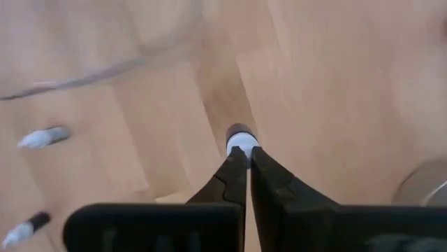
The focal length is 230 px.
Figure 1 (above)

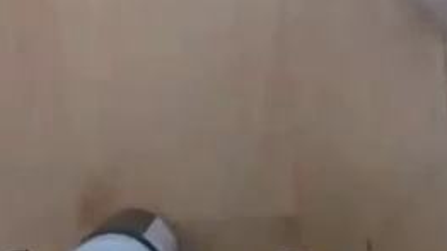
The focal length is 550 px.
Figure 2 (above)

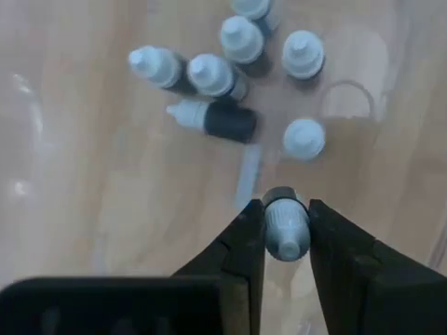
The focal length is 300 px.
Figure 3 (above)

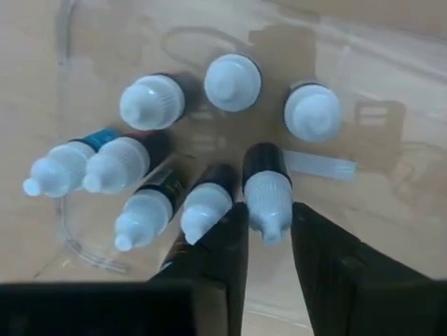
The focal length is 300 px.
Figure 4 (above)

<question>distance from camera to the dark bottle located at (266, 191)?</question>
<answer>10.4 centimetres</answer>
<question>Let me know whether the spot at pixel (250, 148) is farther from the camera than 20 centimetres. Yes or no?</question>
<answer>no</answer>
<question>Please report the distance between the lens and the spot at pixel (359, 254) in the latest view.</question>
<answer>6.5 centimetres</answer>
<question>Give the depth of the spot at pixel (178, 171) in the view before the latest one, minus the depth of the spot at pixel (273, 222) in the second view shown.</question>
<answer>6.7 centimetres</answer>
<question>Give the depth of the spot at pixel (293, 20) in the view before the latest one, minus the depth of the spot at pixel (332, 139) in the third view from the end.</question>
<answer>3.9 centimetres</answer>
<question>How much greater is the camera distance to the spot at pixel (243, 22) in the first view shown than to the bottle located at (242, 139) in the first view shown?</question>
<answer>11.9 centimetres</answer>
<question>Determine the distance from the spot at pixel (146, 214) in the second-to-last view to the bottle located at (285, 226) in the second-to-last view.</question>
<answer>13.1 centimetres</answer>
